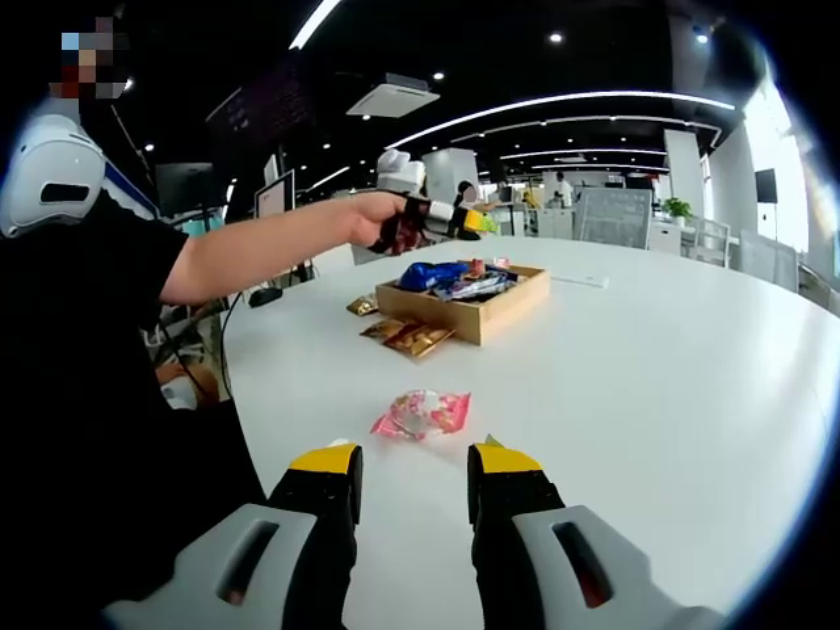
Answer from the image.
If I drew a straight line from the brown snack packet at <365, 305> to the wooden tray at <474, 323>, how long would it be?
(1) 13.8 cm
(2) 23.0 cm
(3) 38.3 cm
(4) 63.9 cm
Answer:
(2) 23.0 cm
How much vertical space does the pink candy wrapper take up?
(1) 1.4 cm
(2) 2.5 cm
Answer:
(2) 2.5 cm
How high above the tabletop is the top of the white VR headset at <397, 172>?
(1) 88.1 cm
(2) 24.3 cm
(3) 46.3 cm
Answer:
(2) 24.3 cm
